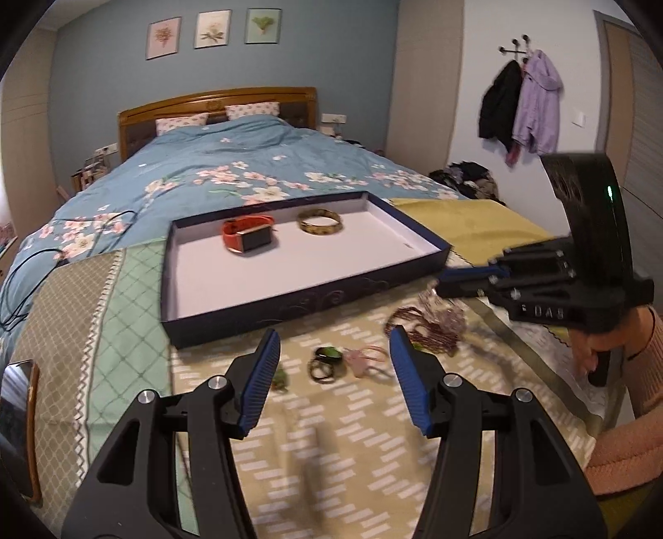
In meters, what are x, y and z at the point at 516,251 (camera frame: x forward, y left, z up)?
(0.185, -0.162, 0.014)

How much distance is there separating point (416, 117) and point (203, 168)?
2118 mm

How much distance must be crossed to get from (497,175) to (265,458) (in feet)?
6.540

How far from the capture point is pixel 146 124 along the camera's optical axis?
1454 millimetres

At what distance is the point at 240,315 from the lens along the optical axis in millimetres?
182

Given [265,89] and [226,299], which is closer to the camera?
[226,299]

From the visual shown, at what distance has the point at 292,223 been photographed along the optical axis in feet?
1.161

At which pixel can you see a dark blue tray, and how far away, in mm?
(315, 299), 211 mm

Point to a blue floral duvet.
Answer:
[232, 174]

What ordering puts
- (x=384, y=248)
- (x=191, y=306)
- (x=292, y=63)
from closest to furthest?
1. (x=191, y=306)
2. (x=384, y=248)
3. (x=292, y=63)

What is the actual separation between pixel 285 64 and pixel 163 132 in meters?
1.222

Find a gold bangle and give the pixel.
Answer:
(320, 221)

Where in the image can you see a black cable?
[45, 250]

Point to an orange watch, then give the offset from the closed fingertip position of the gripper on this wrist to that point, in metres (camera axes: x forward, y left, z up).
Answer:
(248, 234), offset (0.146, 0.097, 0.071)

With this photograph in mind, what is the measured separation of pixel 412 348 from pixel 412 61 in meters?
2.795

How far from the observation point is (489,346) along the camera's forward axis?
0.195 metres

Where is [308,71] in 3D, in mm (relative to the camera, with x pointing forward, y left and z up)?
(1858, 236, 1824)

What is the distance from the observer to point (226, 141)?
1434 millimetres

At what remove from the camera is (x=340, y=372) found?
17.4cm

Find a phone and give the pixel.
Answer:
(17, 419)

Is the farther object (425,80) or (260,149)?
(425,80)

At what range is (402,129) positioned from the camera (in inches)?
90.22

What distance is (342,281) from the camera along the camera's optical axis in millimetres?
213
